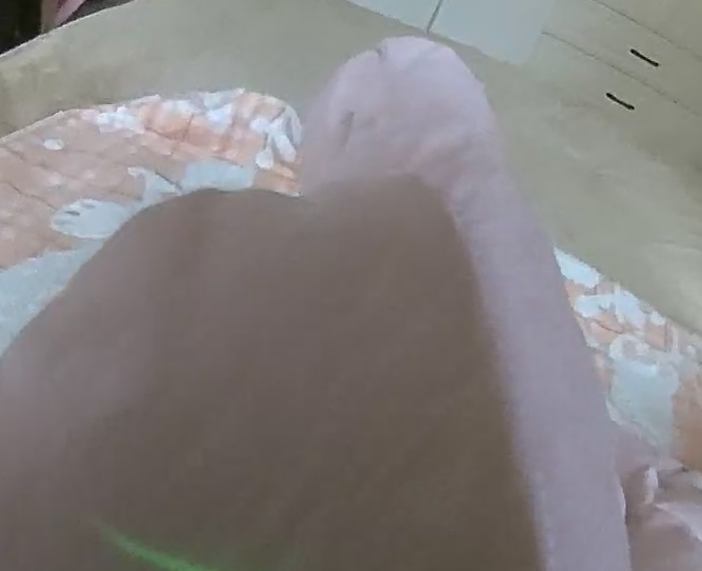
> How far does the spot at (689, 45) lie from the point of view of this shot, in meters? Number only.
2.148
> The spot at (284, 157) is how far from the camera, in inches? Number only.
22.4
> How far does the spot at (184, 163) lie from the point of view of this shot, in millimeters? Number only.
533
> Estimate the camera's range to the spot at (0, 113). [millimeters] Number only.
526
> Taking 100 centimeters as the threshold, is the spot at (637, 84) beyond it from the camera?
Yes
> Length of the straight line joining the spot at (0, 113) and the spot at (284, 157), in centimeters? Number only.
27.4
